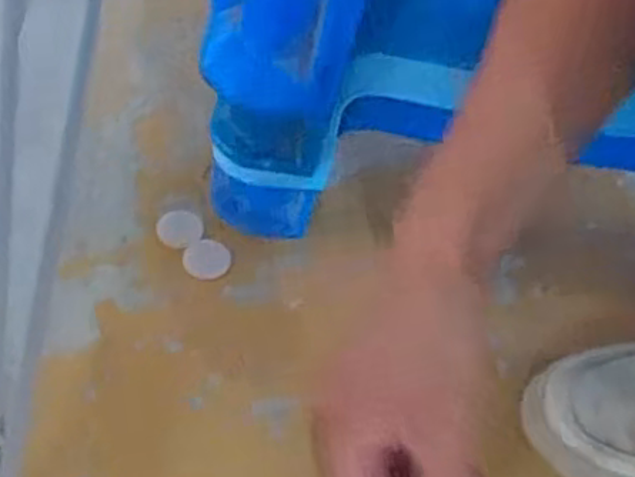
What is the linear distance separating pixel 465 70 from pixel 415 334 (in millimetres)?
202

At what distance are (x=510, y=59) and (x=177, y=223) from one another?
325 mm

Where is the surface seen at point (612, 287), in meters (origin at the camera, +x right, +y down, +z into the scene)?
(0.198, 0.034, 0.642)

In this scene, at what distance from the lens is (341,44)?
0.495 metres

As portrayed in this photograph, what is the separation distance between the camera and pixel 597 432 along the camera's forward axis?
1.706 feet

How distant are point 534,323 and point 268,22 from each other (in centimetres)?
26.9

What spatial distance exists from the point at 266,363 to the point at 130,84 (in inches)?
11.65

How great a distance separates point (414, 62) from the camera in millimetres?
505

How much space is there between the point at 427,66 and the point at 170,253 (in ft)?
0.737

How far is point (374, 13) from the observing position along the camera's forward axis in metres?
0.481

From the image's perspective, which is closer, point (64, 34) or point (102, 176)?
point (64, 34)

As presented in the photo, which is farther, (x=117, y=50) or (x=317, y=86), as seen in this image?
(x=117, y=50)

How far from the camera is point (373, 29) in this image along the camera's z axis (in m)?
0.489

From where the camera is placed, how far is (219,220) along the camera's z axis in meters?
0.634

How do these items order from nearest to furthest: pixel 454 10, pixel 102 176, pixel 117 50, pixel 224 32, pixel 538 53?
pixel 538 53
pixel 454 10
pixel 224 32
pixel 102 176
pixel 117 50

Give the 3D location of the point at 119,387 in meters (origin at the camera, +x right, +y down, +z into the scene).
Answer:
(-0.126, 0.095, 0.559)

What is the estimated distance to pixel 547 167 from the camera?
0.365m

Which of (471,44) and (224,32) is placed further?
(224,32)

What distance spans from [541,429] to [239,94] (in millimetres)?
263

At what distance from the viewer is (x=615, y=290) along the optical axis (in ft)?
2.107

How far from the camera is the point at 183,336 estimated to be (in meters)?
0.585

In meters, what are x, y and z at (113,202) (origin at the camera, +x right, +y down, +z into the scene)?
(-0.150, -0.027, 0.650)

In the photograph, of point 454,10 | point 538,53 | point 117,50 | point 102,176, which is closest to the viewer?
point 538,53
